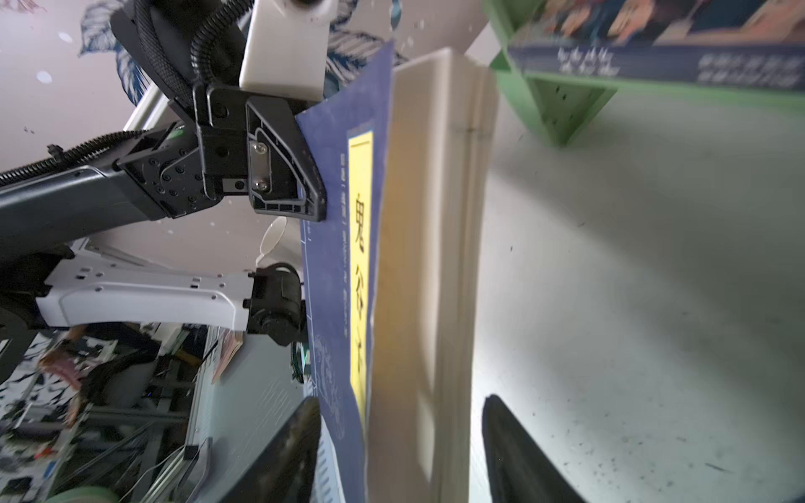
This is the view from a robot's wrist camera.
If I'm looking through this camera, how far away is the yellow label, in centimeters? -> 8.9
How much must you move, and which ways, to put your fingers on the book seen at 708,42, in centimeters? -> right: 14.9; up: 10.8; forward: 9.8
How far should the hand move laterally to line up with the yellow label, in centimeters? -> left: 1.1
Find how much the yellow label is above or below the end effector axis, per the wrist camera. Use centimeters. -> up: 7.5
